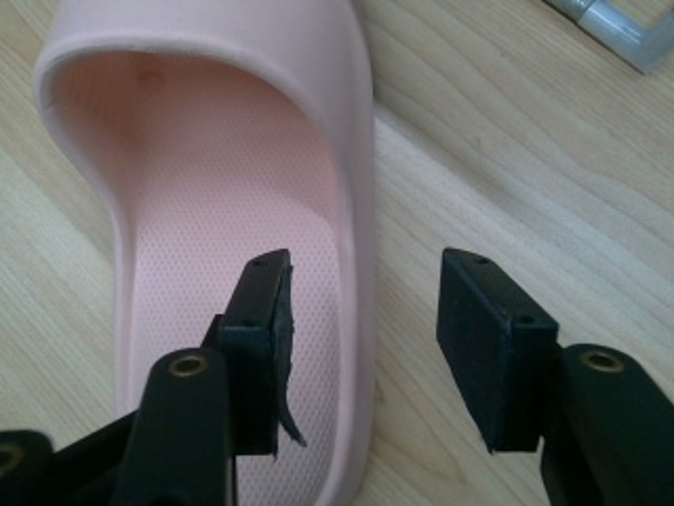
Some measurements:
> Looking at this photo, is the surface at (371, 471) or the surface at (483, 277) farther from where the picture was taken?
surface at (371, 471)
> Can you measure the surface at (371, 471) to the surface at (483, 277) in inches?
4.3
> Estimate depth: the surface at (249, 230). In inches, please.
6.3
> Could you estimate how far the surface at (209, 178) is from the camera in inches?
6.6
